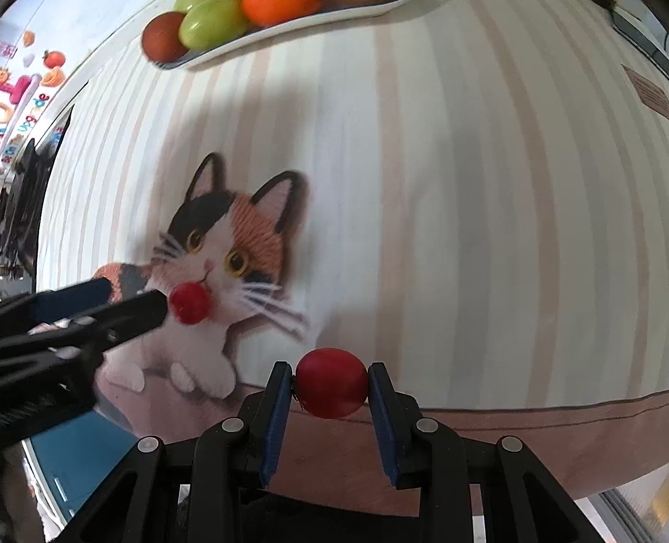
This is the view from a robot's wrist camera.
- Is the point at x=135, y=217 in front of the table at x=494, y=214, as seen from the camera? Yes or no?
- no
